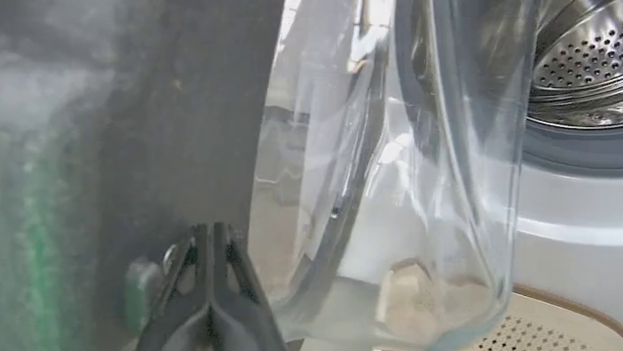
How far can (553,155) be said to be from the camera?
0.528 metres

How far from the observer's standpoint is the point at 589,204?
538 mm

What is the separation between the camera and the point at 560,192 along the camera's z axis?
54.1cm

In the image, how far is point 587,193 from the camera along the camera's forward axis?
0.533m

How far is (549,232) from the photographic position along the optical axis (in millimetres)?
560

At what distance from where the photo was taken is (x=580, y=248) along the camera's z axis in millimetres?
559

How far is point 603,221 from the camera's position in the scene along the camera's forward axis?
1.773ft

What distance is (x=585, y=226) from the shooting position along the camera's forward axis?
548 mm

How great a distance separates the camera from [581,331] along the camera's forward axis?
58.2cm

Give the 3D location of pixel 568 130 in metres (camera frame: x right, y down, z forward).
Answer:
(0.275, -0.048, 0.531)
